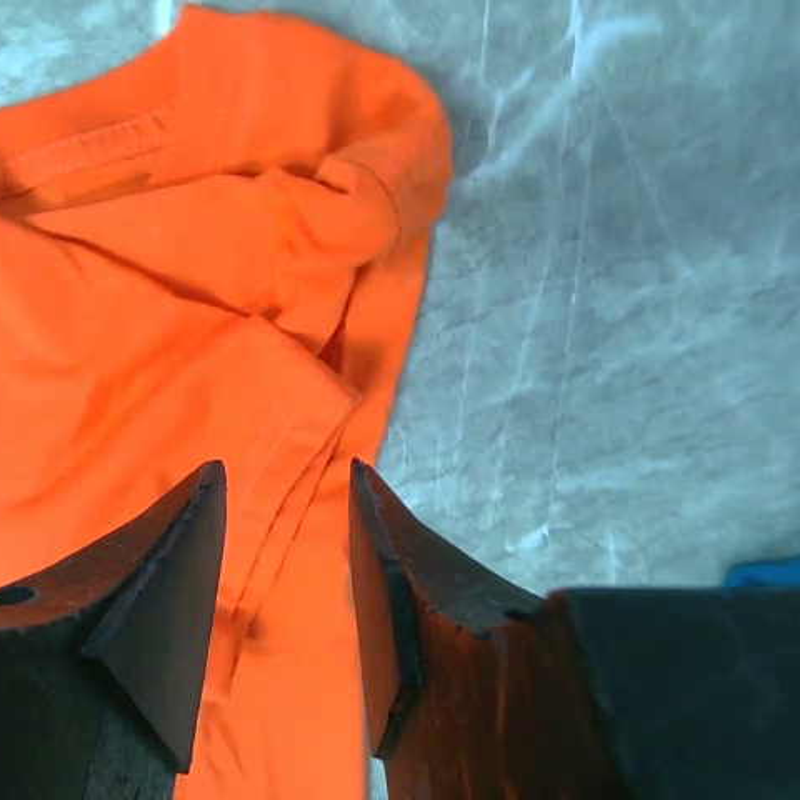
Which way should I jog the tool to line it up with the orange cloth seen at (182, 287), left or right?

Left

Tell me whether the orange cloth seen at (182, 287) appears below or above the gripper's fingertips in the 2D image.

Above

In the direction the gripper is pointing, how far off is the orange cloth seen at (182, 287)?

About 3 in

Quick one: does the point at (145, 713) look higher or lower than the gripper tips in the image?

Lower

